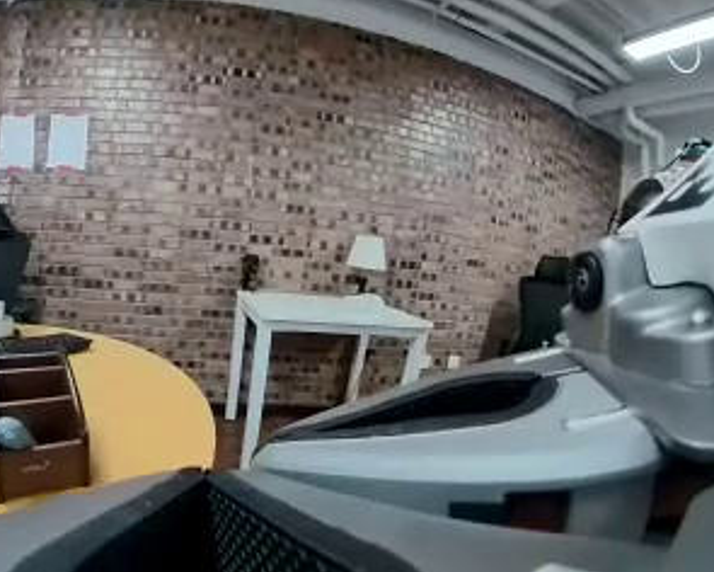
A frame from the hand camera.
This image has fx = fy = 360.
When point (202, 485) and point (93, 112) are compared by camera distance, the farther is point (93, 112).
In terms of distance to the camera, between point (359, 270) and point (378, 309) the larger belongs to point (359, 270).
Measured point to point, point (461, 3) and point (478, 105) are 0.72 m apart.
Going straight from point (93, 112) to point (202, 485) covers 2.13 m.
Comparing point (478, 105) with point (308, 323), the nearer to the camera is point (308, 323).
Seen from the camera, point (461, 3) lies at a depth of 2.07 m.
